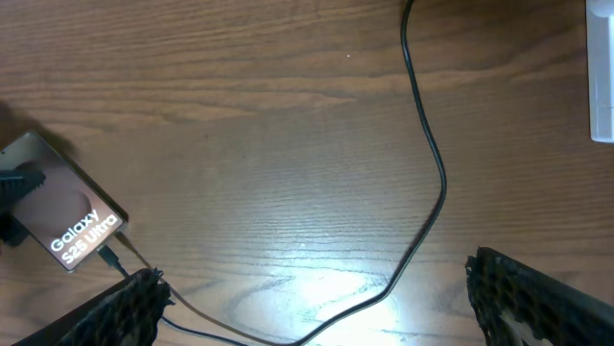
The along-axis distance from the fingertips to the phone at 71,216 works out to 9.3in.
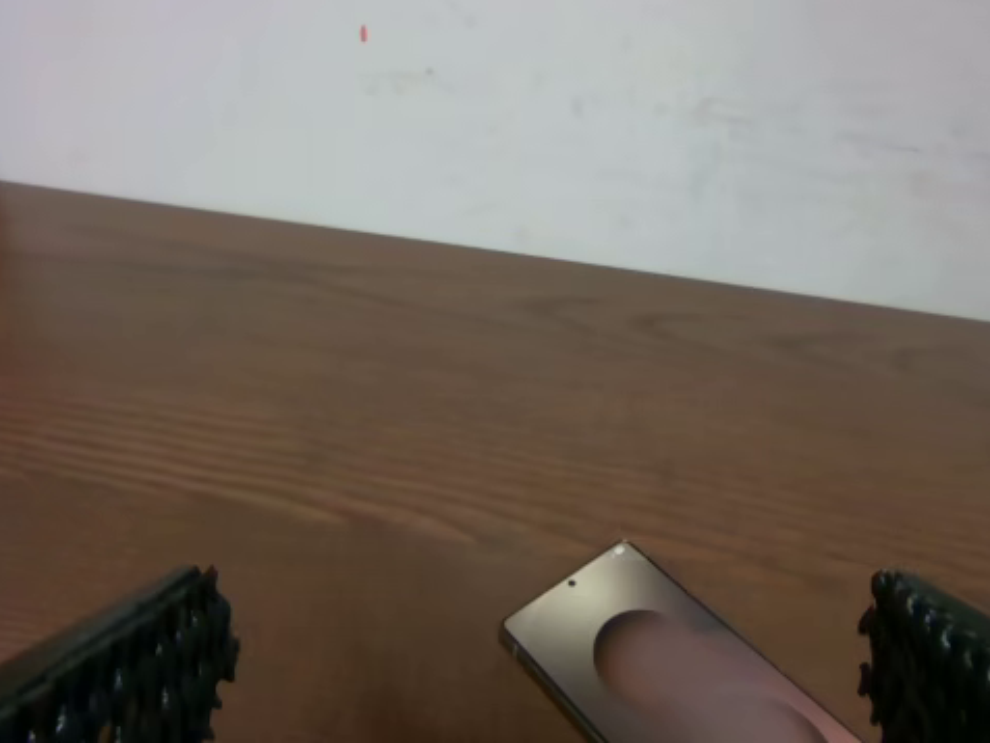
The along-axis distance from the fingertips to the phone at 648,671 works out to 4.4in.
